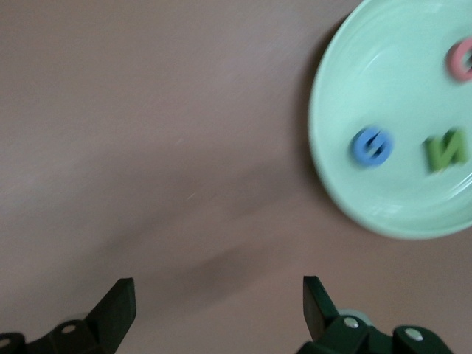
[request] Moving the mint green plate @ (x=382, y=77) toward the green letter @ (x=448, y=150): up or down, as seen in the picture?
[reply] down
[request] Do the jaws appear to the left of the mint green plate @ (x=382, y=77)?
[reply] yes
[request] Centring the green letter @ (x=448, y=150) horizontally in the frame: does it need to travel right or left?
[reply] left
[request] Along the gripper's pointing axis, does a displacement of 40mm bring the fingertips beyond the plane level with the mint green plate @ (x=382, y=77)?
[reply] no
